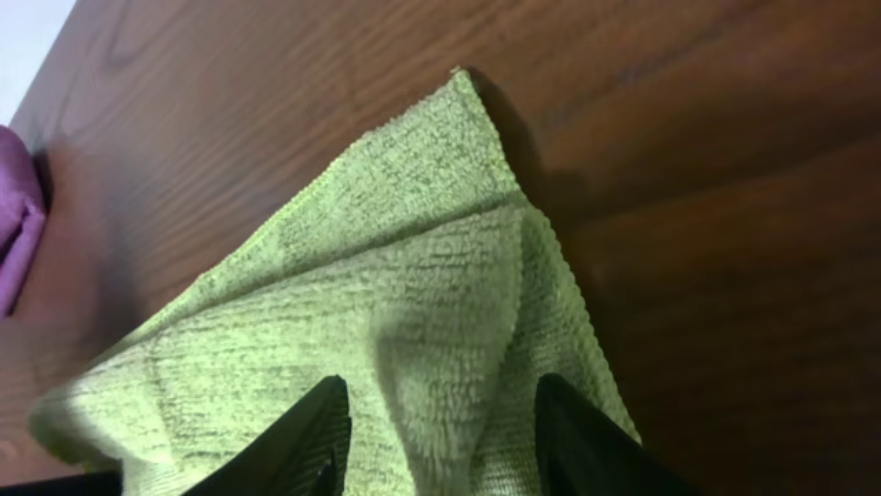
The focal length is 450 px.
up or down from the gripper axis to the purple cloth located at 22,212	Down
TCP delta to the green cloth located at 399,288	Left 0.3 inches / up 0.8 inches / forward 0.7 inches
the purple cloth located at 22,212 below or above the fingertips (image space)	Above
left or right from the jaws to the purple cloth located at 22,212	Left
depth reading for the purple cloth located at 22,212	13.9 inches
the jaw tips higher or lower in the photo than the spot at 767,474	Higher
